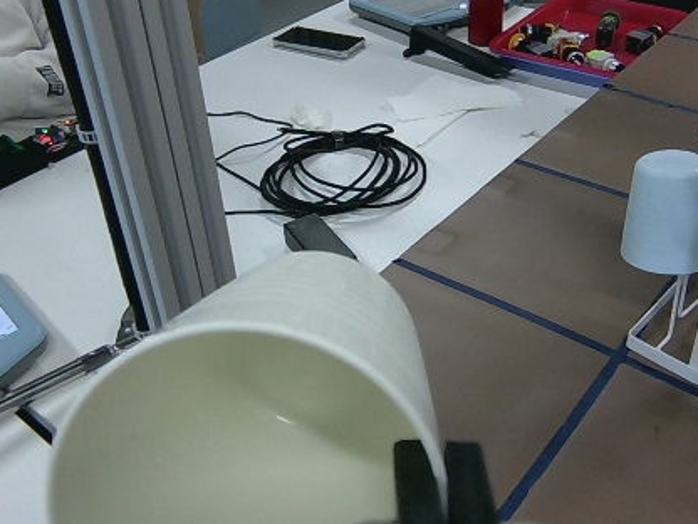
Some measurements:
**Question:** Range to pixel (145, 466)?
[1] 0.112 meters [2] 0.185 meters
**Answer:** 2

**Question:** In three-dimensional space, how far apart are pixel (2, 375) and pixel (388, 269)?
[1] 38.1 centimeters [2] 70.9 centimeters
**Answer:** 1

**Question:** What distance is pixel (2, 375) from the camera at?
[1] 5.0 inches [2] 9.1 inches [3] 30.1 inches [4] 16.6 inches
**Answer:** 3

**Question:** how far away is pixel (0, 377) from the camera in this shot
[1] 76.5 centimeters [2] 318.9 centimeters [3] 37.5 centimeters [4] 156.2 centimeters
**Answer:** 1

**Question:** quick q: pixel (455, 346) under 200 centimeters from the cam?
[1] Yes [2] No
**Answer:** 1

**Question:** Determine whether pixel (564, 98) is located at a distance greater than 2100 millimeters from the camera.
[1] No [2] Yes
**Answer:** 1

